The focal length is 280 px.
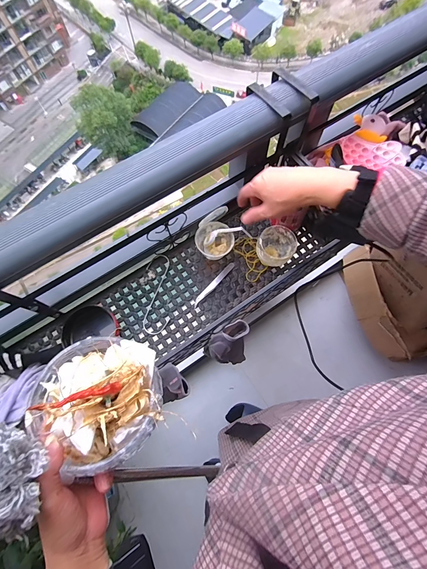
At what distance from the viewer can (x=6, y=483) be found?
0.750 feet

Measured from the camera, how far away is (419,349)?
3.704ft

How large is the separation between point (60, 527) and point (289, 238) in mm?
488

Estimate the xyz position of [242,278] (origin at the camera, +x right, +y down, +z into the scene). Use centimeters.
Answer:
(5.7, -1.1, 54.0)

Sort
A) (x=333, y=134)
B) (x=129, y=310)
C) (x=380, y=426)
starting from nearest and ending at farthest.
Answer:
(x=380, y=426)
(x=129, y=310)
(x=333, y=134)

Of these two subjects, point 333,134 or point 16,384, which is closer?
point 16,384

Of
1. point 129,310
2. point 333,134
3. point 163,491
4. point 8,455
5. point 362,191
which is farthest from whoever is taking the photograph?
point 163,491

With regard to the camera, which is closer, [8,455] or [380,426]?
[380,426]

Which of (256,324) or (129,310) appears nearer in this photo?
(129,310)

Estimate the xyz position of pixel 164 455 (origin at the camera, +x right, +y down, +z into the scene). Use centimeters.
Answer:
(-21.5, 74.7, 120.8)

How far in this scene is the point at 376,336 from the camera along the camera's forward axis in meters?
1.219

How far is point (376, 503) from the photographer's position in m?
0.162

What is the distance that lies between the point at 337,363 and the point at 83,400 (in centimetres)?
155.1

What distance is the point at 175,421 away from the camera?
1281 millimetres

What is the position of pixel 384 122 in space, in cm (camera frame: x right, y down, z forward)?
(35.4, -33.6, 57.9)

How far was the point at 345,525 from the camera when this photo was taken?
0.162 meters

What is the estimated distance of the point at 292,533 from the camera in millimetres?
175

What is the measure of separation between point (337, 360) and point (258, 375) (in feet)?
1.672

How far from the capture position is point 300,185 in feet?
1.178

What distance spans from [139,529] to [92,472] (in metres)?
1.201

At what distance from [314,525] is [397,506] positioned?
1.92 inches

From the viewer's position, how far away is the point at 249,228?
0.577 meters

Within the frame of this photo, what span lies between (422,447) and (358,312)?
4.025 feet
